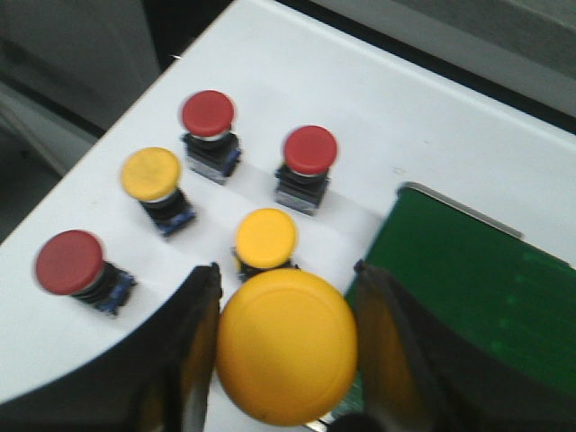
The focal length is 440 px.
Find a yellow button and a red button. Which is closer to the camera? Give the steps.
Yellow button: pixel (286, 355), depth ≈ 10.6 cm
Red button: pixel (70, 260), depth ≈ 25.4 cm
Comparison: 10.6 < 25.4
Closer to the camera: yellow button
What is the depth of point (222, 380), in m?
0.11
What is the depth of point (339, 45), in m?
0.43
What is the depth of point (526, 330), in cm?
25.4
